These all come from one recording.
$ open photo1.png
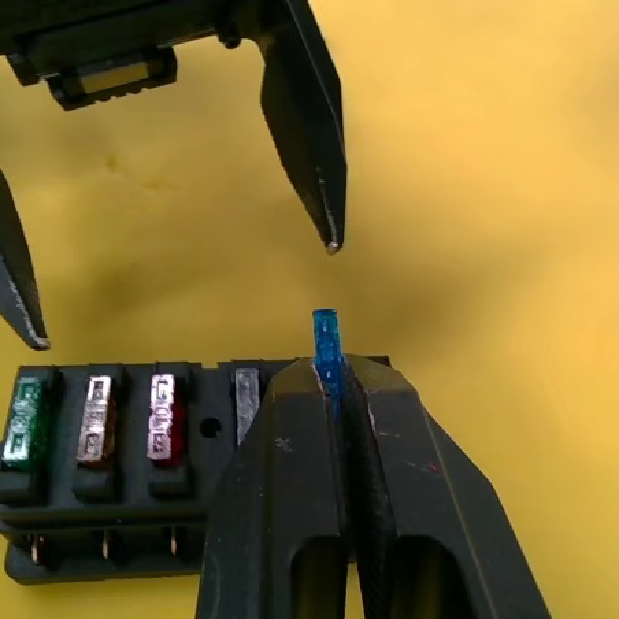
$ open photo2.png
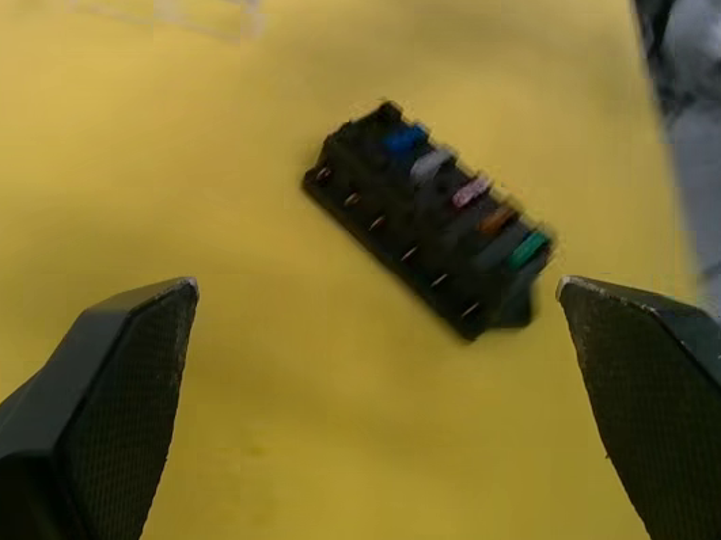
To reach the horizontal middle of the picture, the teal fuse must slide left.
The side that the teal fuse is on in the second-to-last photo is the left.
